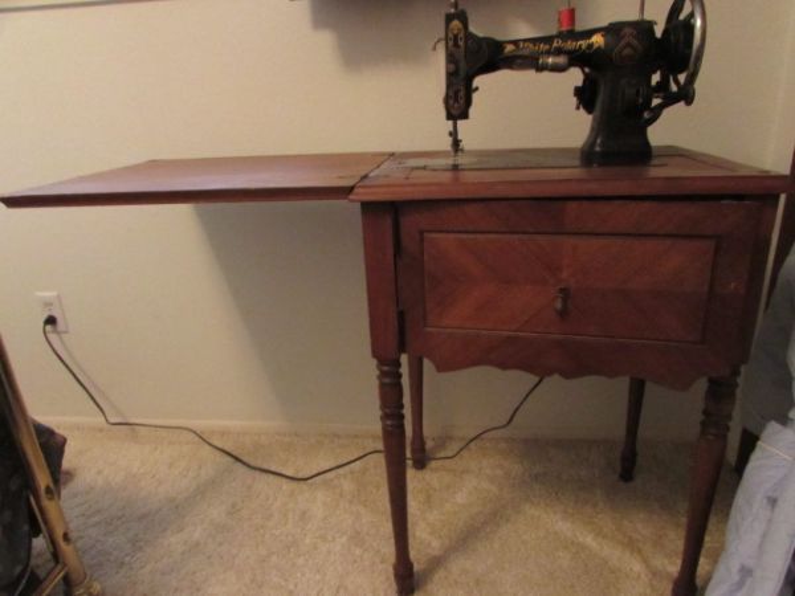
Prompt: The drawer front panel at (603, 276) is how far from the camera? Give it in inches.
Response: Somewhere near 33.8 in.

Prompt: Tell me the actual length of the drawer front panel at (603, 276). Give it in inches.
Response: I'd say 19.4 in.

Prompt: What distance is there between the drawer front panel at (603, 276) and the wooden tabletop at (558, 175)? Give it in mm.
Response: About 153 mm.

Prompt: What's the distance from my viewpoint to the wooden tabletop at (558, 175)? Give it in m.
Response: Estimated at 0.878 m.

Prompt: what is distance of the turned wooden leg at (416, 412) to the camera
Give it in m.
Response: Depth: 1.361 m.

